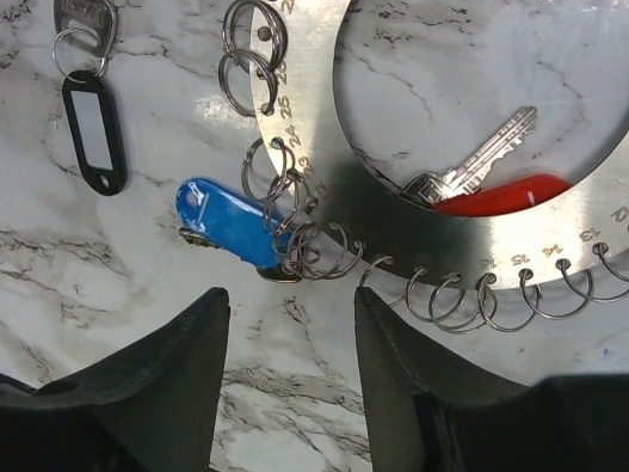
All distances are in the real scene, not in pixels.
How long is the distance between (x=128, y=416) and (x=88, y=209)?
153 mm

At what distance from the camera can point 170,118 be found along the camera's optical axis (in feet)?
0.559

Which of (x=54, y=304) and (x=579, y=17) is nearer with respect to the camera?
(x=579, y=17)

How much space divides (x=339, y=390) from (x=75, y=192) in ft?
0.465

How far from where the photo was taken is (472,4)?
131 millimetres

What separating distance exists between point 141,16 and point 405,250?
120 mm

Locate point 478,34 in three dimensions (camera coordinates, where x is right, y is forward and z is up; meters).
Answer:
(0.047, 0.134, 0.058)

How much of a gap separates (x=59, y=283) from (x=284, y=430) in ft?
0.427

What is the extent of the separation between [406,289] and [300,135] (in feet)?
0.223

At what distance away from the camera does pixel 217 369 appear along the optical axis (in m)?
0.131

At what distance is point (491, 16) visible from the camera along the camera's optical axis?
131 mm

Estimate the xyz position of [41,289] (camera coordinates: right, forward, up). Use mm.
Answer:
(-135, 228, -27)

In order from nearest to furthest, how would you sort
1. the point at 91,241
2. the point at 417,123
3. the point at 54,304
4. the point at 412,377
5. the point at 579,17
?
the point at 412,377 < the point at 579,17 < the point at 417,123 < the point at 91,241 < the point at 54,304

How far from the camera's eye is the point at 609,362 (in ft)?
0.550

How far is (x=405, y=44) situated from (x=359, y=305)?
7.8 cm

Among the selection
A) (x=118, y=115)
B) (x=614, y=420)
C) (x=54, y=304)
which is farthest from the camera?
(x=54, y=304)

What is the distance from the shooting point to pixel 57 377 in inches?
10.05

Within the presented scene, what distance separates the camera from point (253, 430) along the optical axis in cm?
23.2

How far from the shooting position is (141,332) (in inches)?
8.78

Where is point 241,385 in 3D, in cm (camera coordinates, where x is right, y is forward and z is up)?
(-3.4, 22.0, -7.0)

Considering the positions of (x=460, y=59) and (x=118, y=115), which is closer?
(x=460, y=59)

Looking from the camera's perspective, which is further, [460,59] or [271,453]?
[271,453]

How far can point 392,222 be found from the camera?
6.30 inches
